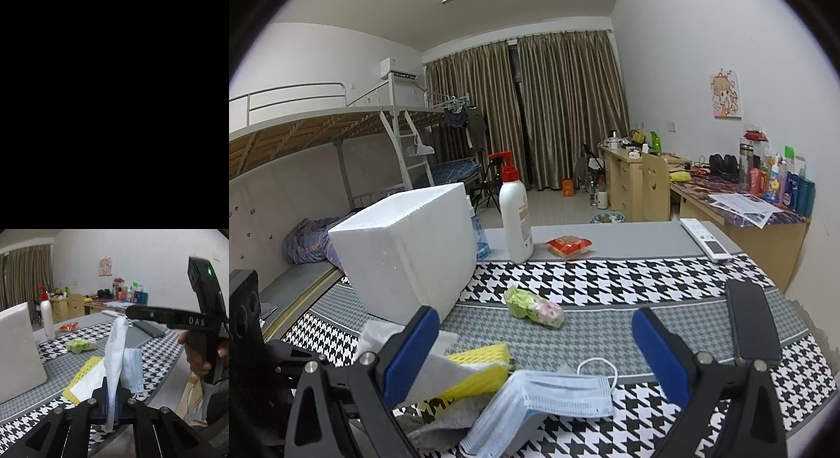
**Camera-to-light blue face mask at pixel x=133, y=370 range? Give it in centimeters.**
19.1 centimetres.

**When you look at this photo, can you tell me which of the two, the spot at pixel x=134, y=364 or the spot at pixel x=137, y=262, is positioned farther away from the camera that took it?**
The spot at pixel x=137, y=262.

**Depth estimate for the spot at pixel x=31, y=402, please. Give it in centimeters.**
14.1 centimetres.

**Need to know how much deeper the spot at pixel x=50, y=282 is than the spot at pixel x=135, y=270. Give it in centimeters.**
160.1 centimetres.

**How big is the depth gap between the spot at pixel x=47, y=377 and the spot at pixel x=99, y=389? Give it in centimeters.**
10.9 centimetres.

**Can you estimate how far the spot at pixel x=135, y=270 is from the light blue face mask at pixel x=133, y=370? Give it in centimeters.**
136.0 centimetres.

